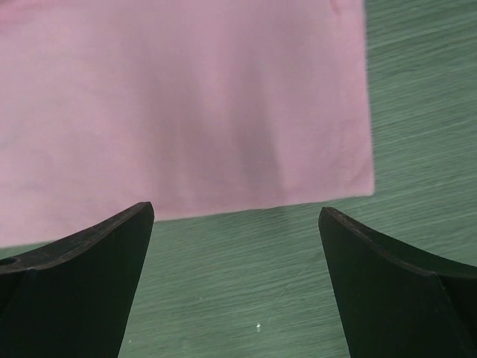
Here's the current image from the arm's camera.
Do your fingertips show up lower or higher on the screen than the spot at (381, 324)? higher
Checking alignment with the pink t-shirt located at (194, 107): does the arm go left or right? left
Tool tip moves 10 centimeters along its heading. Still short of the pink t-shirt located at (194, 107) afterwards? no
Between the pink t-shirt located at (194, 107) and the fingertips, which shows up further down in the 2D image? the fingertips
